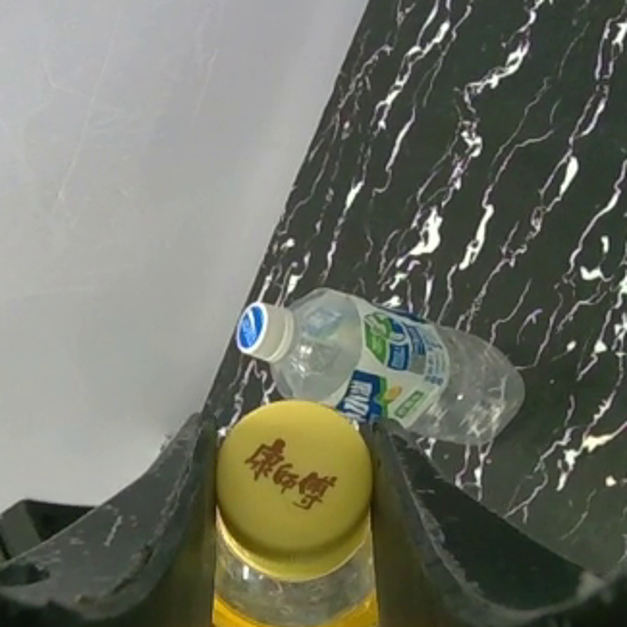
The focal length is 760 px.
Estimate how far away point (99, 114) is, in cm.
73.4
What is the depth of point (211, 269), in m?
0.845
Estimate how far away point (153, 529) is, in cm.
8.9
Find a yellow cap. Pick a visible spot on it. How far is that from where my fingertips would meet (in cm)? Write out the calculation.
Where the fingertips would meet: at (301, 438), depth ≈ 14.9 cm
Yellow cap: at (292, 462), depth ≈ 13.9 cm
Forward = object depth − fingertip depth = 13.9 − 14.9 = -1.0 cm
Right of the fingertips ≈ -0.2 cm
Down from the fingertips ≈ 0.3 cm
Distance = √(forward² + right² + down²) = √((-1.0)² + (-0.2)² + 0.3²) = 1.1 cm
